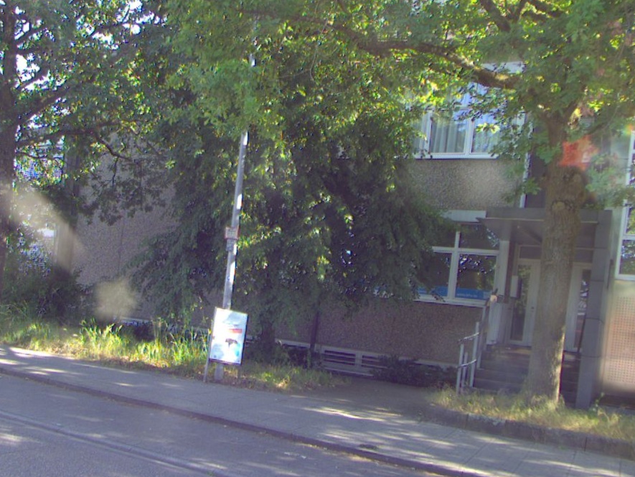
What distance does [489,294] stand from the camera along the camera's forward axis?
1951 cm

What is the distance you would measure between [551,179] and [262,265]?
545 centimetres

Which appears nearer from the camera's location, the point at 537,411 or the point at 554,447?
the point at 554,447

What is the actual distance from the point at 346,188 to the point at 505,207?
4596 millimetres

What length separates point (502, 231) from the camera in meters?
19.5

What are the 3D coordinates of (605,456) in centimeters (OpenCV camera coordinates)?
(365, 272, 963)

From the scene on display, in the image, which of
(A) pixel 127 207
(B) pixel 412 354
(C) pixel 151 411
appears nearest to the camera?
(C) pixel 151 411

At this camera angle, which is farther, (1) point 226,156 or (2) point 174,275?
(2) point 174,275

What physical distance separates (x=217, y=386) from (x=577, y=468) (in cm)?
543

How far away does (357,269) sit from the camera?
15.5 meters

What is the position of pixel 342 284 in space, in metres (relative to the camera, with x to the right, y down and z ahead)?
(0.50, 0.96, 15.72)

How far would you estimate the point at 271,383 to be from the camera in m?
12.1

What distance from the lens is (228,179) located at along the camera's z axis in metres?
13.8

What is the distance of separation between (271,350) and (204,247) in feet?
9.53

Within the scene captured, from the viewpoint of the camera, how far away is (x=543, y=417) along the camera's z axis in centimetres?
1055

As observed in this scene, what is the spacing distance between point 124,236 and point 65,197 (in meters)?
3.12

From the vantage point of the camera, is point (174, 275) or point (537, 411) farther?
point (174, 275)

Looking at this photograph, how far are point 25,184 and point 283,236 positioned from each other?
417 inches

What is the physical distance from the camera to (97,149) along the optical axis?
20.2 metres

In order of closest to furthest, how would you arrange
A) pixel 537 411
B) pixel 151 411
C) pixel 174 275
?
pixel 151 411 < pixel 537 411 < pixel 174 275

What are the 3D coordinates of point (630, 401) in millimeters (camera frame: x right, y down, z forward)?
(6760, 3487, 16645)

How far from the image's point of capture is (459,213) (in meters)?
19.9

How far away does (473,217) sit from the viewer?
19721mm
